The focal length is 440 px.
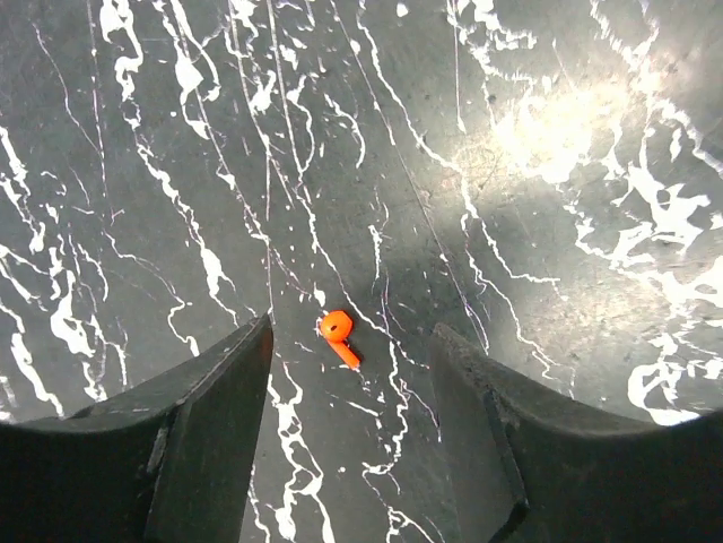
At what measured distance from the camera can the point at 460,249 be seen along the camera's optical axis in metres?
0.216

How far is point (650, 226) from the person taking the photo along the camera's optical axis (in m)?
0.191

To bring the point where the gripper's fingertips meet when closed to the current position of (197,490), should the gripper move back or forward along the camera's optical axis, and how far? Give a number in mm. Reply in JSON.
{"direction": "back", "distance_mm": 67}

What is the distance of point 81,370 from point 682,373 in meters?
0.351

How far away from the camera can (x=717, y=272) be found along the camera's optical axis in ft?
0.611

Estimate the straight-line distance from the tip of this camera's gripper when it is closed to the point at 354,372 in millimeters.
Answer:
100

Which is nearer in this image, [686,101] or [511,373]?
[511,373]

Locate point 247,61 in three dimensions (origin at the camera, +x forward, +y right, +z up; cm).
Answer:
(23.3, -5.6, 11.3)

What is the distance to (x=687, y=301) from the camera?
191 millimetres

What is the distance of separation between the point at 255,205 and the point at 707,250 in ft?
0.704

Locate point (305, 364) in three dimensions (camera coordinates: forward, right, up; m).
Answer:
(0.251, -0.027, -0.051)

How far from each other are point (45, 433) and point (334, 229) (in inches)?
7.70

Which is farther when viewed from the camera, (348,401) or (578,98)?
(348,401)

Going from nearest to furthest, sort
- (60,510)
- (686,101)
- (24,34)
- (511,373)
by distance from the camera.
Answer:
(60,510) → (511,373) → (686,101) → (24,34)

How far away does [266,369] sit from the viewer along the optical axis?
5.65 inches

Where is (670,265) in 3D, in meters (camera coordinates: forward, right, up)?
(0.191, 0.138, 0.004)

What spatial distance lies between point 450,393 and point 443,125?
0.140m

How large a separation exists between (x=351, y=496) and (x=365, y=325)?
103 mm

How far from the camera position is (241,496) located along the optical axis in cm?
11.4

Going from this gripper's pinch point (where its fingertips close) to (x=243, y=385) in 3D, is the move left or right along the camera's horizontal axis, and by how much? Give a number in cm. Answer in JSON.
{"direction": "left", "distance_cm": 2.6}

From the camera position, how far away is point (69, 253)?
289 millimetres

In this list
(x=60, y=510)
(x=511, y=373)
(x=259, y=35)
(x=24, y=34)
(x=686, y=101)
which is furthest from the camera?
(x=24, y=34)

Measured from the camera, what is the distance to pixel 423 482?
9.48 inches

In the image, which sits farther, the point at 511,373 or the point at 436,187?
the point at 436,187

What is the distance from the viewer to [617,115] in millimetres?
188

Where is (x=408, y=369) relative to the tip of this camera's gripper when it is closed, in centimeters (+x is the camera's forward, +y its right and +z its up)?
(8.4, 3.1, -3.1)

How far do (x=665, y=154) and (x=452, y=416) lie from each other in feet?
0.512
